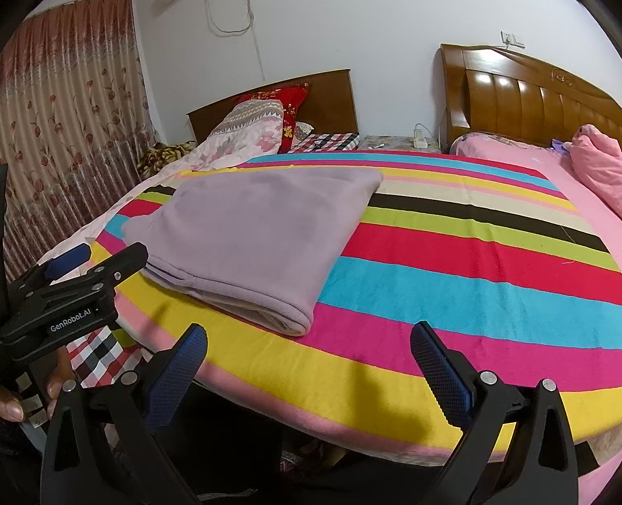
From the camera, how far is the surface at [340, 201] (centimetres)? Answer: I'd estimate 25.5 cm.
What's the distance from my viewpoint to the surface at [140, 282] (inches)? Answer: It's roughly 11.0 in from the lens.
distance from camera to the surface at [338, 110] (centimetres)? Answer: 144.9 cm, roughly.
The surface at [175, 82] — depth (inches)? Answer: It's roughly 63.5 in from the lens.
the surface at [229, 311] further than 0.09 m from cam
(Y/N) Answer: Y
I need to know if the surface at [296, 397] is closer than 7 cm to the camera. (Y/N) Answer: N
